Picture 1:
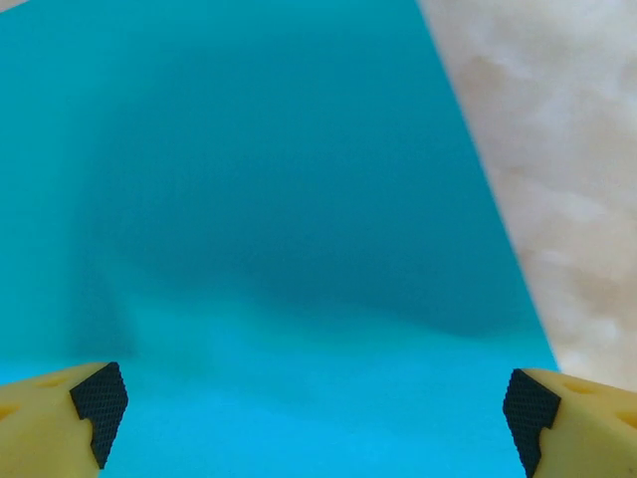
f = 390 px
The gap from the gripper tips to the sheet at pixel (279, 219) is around 4.2 centimetres.
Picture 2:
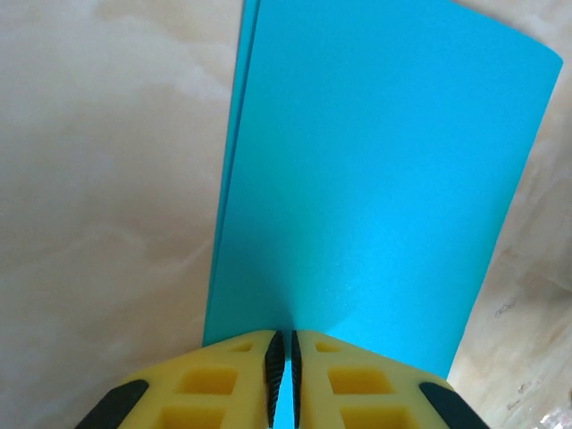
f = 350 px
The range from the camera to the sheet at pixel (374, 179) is 8.9 centimetres.
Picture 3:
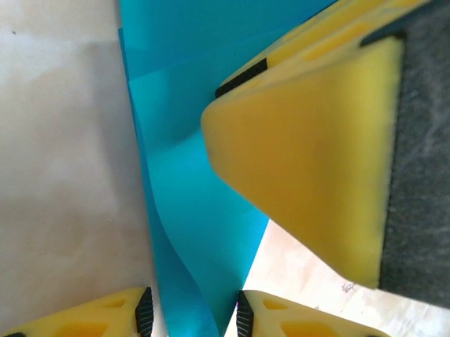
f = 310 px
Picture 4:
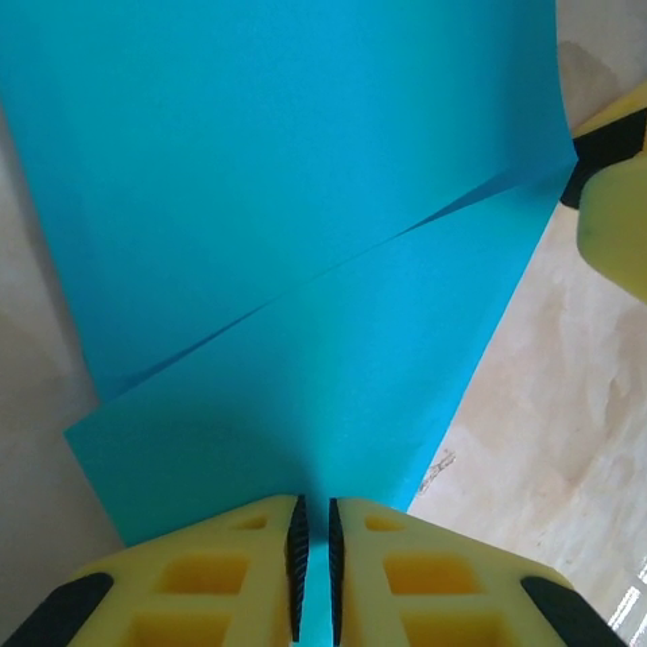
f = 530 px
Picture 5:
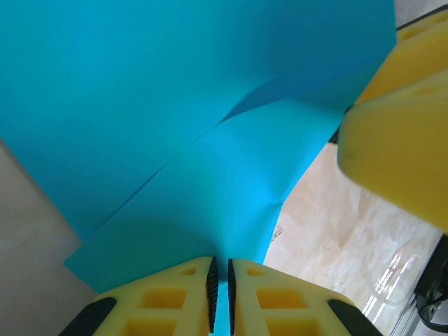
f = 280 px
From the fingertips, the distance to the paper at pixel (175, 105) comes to 5.7 centimetres.
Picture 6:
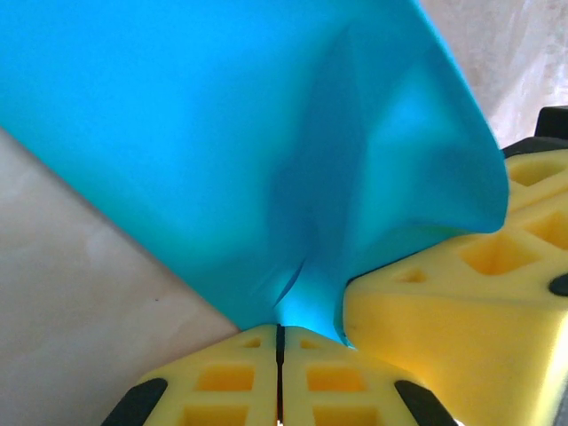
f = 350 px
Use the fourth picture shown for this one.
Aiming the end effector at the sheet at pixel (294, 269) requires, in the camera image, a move up.
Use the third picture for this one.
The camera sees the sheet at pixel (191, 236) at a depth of 9.3 centimetres.
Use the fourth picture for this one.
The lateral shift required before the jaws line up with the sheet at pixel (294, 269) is 0.4 centimetres left.
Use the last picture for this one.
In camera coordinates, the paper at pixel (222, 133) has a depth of 7.1 centimetres.
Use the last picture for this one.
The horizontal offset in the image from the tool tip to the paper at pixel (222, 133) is 1.2 centimetres left.
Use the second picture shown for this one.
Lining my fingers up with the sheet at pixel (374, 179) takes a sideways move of 2.3 centimetres right.
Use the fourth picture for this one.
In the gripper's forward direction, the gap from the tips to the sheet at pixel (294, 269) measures 0.8 centimetres.
